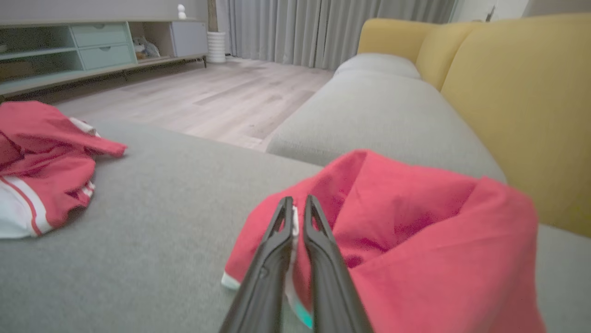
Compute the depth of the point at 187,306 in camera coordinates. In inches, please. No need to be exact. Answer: 7
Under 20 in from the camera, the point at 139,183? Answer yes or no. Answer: yes
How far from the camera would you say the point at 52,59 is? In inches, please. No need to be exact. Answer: 62
